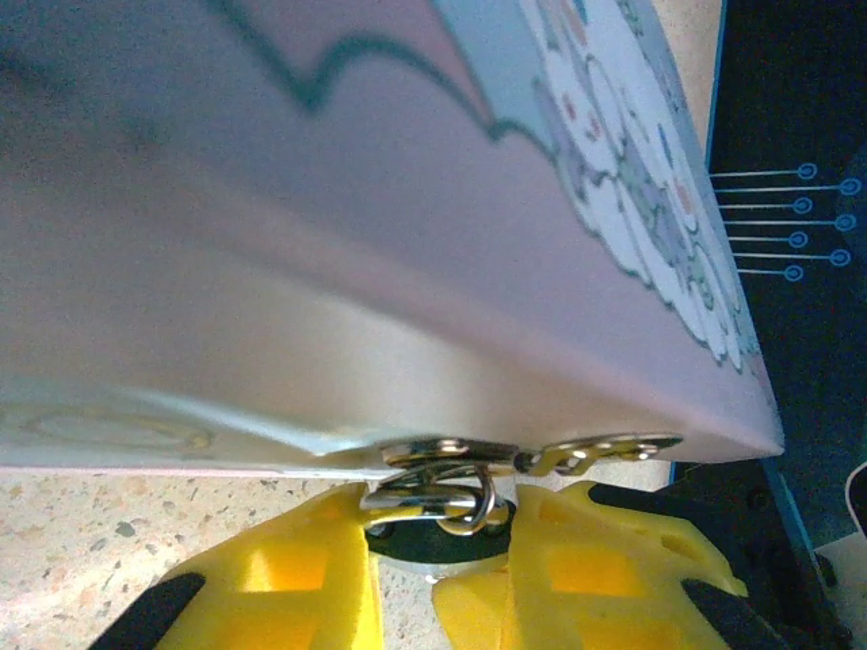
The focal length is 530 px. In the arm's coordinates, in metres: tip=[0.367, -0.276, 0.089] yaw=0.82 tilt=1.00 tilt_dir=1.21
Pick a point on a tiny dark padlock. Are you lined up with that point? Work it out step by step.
Tiny dark padlock: at (434, 505)
Spot straight below the gripper: (440, 517)
Error right in the picture ≈ -0.008 m
Error up in the picture ≈ 0.007 m
Picture right, in the arm's axes = (cos(yaw), sin(yaw)) = (cos(0.82), sin(0.82)) = (0.682, 0.731)
Picture up, in the arm's axes = (-sin(yaw), cos(yaw)) = (-0.731, 0.682)
Move = error right × picture right + error up × picture up = -0.008 × (0.682, 0.731) + 0.007 × (-0.731, 0.682) = (-0.011, -0.001) m
Goal = tip + move = (0.367, -0.276) + (-0.011, -0.001) = (0.356, -0.277) m
Distance to move = √((-0.011)² + (-0.001)²) = 0.011 m
Lined up (within 0.02 m)? 0.011 < 0.02, so yes
